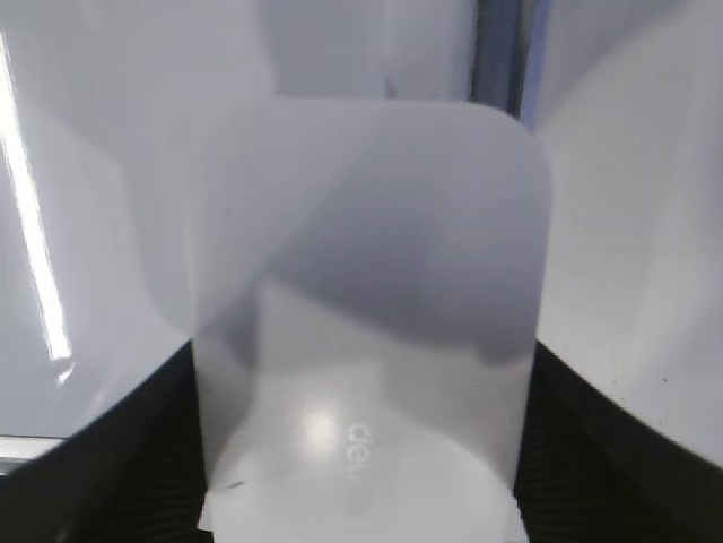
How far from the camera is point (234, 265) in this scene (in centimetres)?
9.2

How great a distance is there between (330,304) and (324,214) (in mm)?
15

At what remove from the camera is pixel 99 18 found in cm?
14.9

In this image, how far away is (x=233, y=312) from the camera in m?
0.094

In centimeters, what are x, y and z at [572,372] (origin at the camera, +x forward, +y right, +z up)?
(9.8, 3.7, -2.1)

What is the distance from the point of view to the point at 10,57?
0.504 ft

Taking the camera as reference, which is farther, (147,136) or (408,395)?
(147,136)

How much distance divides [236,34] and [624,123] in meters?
0.112

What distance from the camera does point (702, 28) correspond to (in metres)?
0.150

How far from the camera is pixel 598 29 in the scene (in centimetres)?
15.1

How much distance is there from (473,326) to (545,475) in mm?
28

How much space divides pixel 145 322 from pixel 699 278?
0.599 feet

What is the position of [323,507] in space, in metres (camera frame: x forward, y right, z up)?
(0.107, -0.008, -0.049)

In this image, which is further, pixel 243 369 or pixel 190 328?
pixel 190 328

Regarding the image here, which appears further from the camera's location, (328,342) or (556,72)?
(556,72)

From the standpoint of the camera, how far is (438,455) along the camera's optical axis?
10.2 cm

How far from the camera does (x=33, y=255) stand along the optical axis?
0.584 ft

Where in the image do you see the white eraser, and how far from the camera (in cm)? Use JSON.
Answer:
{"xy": [373, 283], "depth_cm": 9.2}
